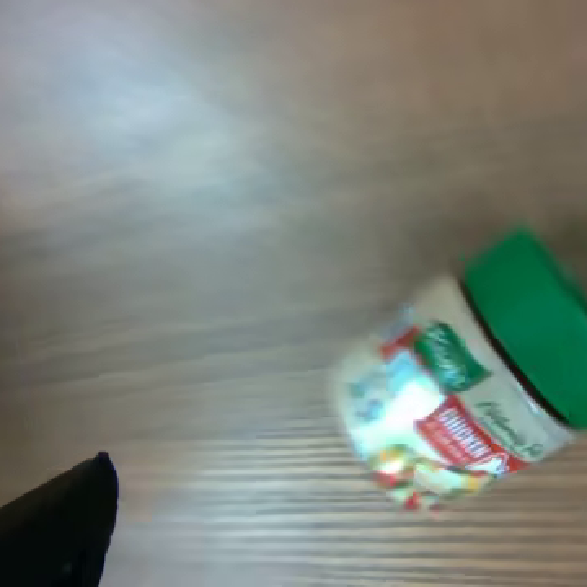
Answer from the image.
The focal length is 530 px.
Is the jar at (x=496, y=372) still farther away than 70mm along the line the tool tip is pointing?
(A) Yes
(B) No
B

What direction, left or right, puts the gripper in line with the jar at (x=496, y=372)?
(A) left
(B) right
B

